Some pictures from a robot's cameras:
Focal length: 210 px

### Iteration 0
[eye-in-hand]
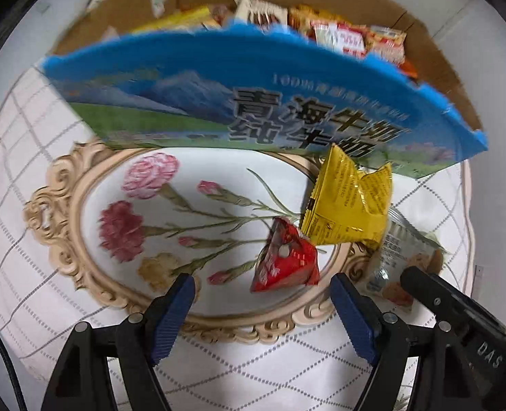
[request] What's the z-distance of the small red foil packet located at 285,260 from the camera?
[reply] 5 in.

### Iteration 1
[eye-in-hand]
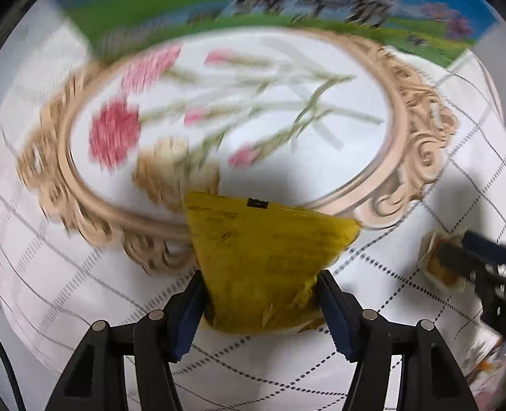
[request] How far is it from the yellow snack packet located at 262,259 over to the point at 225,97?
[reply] 3 in.
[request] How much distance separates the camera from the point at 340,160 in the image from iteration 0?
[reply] 5 in.
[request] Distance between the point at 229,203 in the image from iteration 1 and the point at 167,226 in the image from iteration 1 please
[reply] 2 in.
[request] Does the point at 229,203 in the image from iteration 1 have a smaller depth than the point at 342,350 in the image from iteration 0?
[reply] Yes.
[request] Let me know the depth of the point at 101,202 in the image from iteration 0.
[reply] 5 in.
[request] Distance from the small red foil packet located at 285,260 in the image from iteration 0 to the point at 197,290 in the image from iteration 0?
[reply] 3 in.
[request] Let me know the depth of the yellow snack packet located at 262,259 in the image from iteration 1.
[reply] 3 in.
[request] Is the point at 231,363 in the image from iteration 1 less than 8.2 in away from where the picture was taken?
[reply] Yes.
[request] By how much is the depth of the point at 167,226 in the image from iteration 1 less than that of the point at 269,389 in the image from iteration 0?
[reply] 1 in.
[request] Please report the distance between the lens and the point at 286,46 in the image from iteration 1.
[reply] 4 in.
